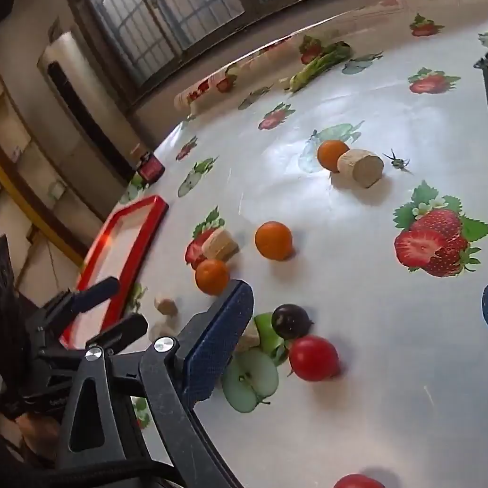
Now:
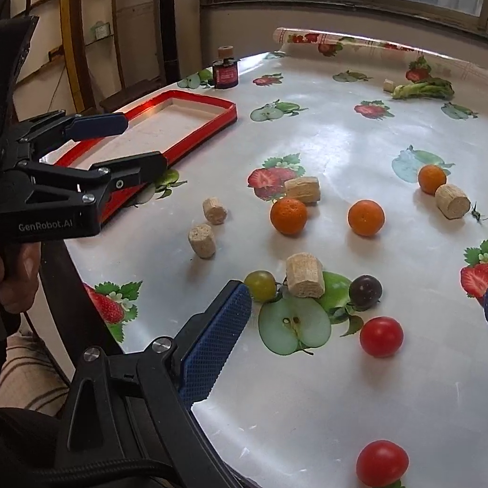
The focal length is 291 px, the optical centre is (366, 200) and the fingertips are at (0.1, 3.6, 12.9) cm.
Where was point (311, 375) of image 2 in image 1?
[276, 424]
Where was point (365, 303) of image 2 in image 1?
[294, 333]
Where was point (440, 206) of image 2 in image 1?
[352, 180]
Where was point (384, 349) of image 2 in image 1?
[321, 372]
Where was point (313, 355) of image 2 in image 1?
[270, 404]
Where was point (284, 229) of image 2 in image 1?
[213, 292]
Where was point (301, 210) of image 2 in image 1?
[215, 268]
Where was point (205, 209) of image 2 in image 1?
[157, 308]
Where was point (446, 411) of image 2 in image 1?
[421, 419]
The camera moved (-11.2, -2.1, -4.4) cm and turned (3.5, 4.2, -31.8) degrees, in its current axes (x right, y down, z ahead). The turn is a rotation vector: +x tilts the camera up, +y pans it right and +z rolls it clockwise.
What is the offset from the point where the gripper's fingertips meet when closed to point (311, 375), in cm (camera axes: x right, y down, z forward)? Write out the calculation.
In image 1: (276, 424)
Lens distortion: too large to triangulate
Depth ≈ 18.3 cm
Right of the camera ≈ -4.0 cm
Down from the camera ≈ 12.9 cm
From the fingertips = (right, down, depth) − fingertips = (-4.0, 12.9, 18.3) − (0.1, 3.6, 12.9) = (-4.1, 9.3, 5.4) cm
Would closing now pinch that exact spot? no
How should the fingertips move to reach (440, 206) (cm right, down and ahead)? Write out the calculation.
In image 1: (352, 180)
Lens distortion: small
With the camera's turn undone = (352, 180) rotated by (-3.5, -4.2, 31.8) degrees = (340, 187)
Shift in x = 340 − 440 = -100 px
Pixels from centre = 340 − 366 = -26 px
Depth = (focal length × move right − pixels from centre × move ahead) ÷ shift = (291 × (-11.2) − (-26) × (-4.4)) ÷ (-100) = (-3259.2 − 114.4) ÷ (-100) = -3373.6 ÷ (-100) = 33.7 cm
Right of the camera ≈ 8.8 cm
Down from the camera ≈ 0.8 cm
From the fingertips = (right, down, depth) − fingertips = (8.8, 0.8, 33.7) − (0.1, 3.6, 12.9) = (8.7, -2.8, 20.8) cm
Would closing now pinch that exact spot? no
